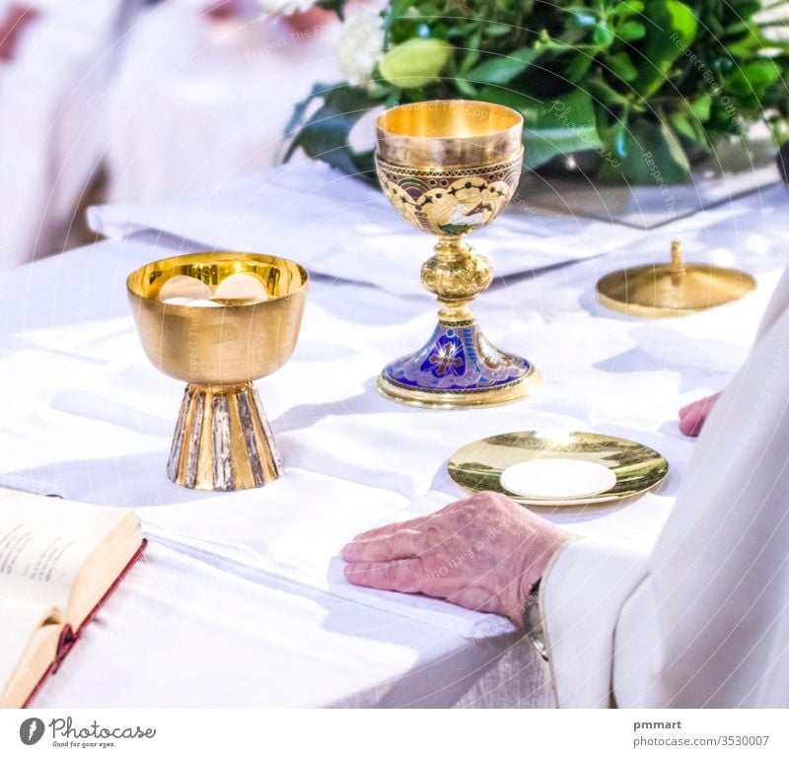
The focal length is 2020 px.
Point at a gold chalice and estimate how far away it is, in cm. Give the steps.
Location: (450, 206)
Edges: (447, 103), (459, 404)
Span in the image = √((459 - 447)² + (404 - 103)²) = 301 px
Actual span ≈ 22.1 cm
Distance = focal length × actual span / span in the image = 2020 × 22.1 / 301 = 148.3 cm
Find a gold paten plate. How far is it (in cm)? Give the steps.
Location: (557, 445)
Edges: (451, 460), (668, 466)
Span in the image = √((668 - 451)² + (466 - 460)²) = 217 px
Actual span ≈ 14.4 cm
Distance = focal length × actual span / span in the image = 2020 × 14.4 / 217 = 134.0 cm
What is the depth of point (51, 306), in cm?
168.3
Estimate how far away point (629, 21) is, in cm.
194.3
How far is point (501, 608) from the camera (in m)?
1.167
